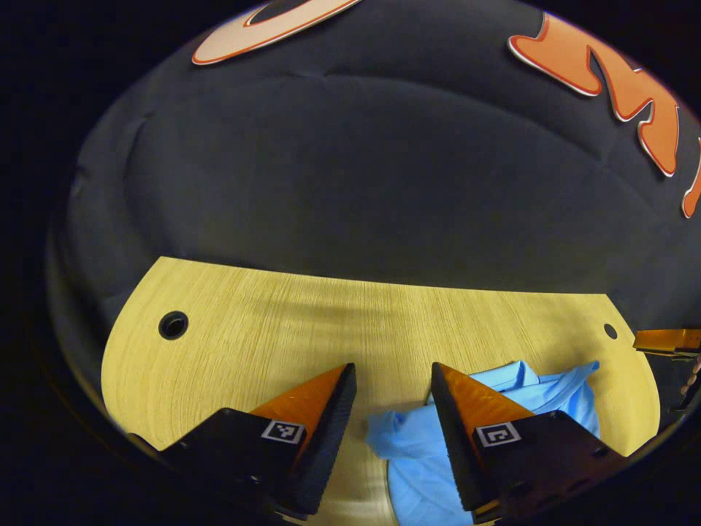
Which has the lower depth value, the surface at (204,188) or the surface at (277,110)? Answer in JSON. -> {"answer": "surface at (277,110)"}
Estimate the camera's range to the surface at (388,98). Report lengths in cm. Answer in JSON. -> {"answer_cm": 15.2}
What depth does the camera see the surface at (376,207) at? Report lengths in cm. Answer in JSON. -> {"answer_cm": 24.3}
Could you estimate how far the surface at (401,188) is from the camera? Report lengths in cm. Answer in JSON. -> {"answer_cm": 22.2}
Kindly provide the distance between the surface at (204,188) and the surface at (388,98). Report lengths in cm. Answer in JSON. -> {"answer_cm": 23.1}
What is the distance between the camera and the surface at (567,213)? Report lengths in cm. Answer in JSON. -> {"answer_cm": 20.3}
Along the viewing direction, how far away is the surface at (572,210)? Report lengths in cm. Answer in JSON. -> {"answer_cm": 19.8}
